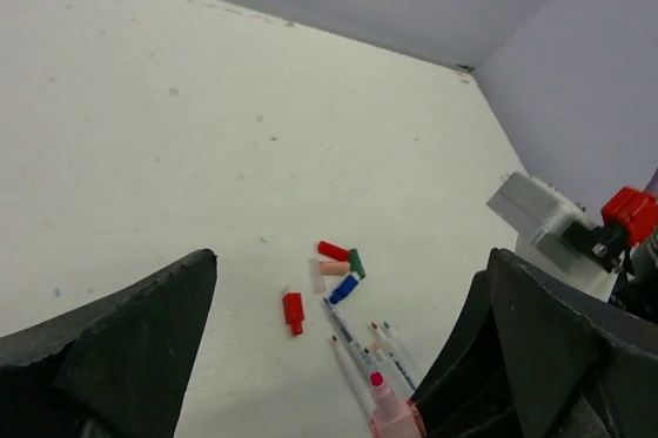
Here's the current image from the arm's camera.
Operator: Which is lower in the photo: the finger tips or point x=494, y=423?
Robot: Point x=494, y=423.
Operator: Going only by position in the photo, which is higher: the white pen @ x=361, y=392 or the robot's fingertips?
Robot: The robot's fingertips.
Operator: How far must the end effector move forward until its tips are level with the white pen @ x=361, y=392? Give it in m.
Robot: Roughly 0.05 m.
